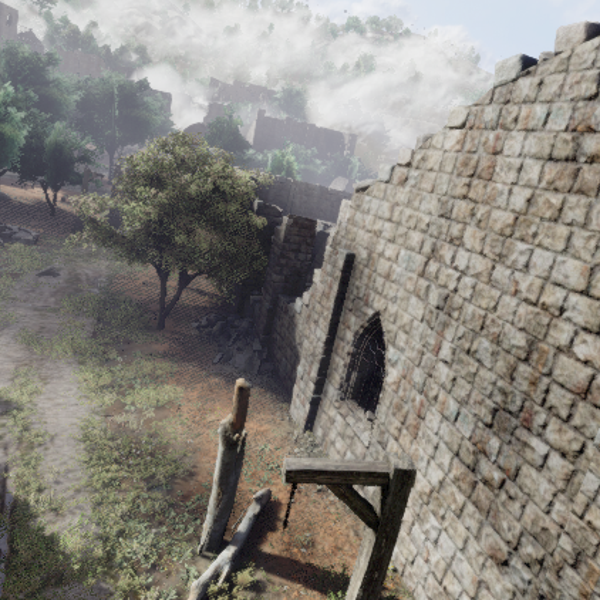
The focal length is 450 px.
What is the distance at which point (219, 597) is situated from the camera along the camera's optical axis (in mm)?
8751

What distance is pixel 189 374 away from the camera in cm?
1701

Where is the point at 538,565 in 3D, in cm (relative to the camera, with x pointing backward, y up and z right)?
(-711, -401, 365)

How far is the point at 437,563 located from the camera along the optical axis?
9190 mm

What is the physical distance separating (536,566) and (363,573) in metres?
3.24

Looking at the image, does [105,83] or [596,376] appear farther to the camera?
[105,83]

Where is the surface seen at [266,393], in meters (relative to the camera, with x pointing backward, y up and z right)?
(-16.83, -3.28, -1.17)

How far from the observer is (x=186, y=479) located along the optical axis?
38.7 feet

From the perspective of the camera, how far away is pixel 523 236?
7.67 meters

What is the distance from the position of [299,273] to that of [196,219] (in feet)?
15.0

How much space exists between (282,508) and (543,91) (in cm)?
1054

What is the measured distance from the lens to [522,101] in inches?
306

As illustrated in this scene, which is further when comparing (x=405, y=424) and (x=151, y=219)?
(x=151, y=219)

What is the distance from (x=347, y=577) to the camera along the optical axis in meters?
9.12

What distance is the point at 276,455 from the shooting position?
44.0 feet

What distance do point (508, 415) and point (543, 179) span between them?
4064mm

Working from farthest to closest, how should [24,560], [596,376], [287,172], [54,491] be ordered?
[287,172], [54,491], [24,560], [596,376]

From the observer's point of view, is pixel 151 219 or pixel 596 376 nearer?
pixel 596 376

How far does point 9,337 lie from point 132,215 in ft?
20.5

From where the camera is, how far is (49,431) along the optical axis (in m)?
12.5

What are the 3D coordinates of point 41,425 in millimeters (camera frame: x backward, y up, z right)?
(-12452, -3179, -6631)

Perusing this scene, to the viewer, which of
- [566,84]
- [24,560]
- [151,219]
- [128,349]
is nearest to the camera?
[566,84]

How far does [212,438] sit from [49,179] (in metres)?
29.9
